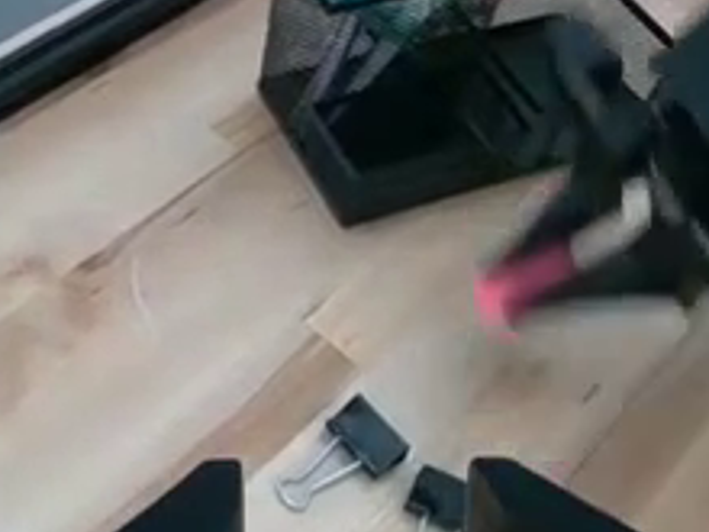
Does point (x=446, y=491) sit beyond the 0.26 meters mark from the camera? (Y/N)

Y

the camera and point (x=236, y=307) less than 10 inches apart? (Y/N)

N

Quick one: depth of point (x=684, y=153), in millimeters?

412 millimeters

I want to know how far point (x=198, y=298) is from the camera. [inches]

19.1 inches

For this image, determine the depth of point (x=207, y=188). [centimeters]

52.7 centimeters

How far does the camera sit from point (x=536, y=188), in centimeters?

57.4 centimeters

